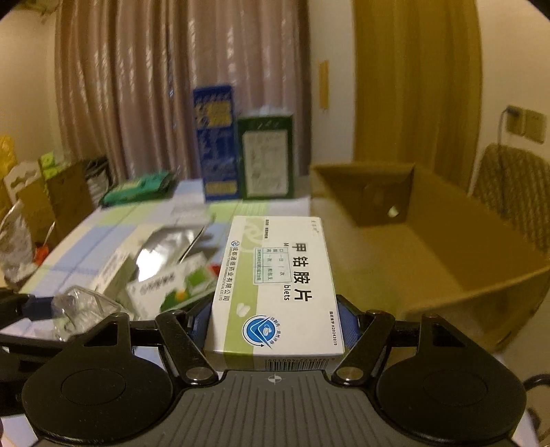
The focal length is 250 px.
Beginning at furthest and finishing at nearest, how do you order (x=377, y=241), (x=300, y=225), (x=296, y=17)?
1. (x=296, y=17)
2. (x=377, y=241)
3. (x=300, y=225)

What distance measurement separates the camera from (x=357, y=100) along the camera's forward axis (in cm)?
63.4

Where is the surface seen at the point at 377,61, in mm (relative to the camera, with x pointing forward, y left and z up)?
(567, -298, 506)

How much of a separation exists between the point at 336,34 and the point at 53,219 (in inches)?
56.47

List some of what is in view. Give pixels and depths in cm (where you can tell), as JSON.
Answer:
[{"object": "open cardboard box", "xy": [413, 248], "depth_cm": 41.8}, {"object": "wicker chair", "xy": [512, 193]}]

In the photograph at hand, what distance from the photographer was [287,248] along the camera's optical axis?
154 mm

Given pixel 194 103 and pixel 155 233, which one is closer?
pixel 155 233

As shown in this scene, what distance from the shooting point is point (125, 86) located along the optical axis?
122.1 centimetres

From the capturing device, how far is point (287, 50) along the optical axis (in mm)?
1168

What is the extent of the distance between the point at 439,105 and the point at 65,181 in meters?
1.643

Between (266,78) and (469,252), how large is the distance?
1398 millimetres

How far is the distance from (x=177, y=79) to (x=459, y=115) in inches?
56.37

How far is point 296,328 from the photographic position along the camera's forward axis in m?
0.112

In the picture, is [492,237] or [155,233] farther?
[155,233]

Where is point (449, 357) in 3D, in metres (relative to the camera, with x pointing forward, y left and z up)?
(0.055, -0.050, -0.034)

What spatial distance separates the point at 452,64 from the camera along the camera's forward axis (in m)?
0.539

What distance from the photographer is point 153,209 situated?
60.3cm

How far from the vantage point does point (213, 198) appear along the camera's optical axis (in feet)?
1.997
